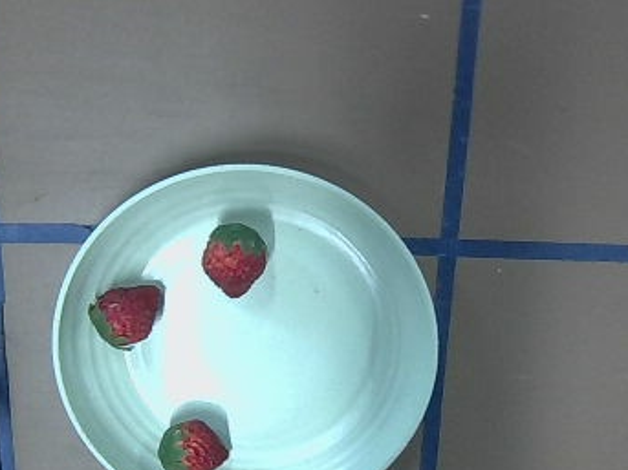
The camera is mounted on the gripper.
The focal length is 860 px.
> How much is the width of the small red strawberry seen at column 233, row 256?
about 1.2 inches
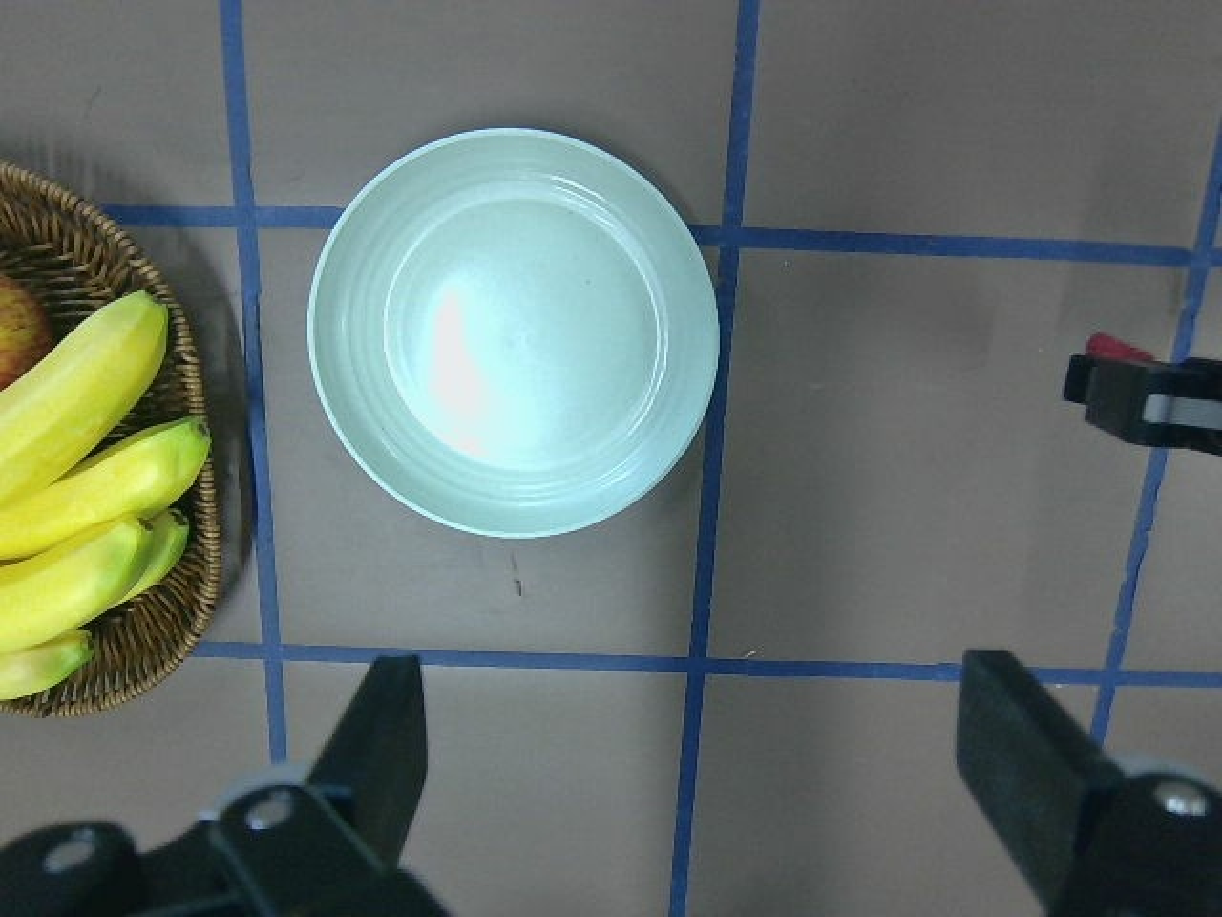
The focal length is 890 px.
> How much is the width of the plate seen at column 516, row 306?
about 7.7 inches
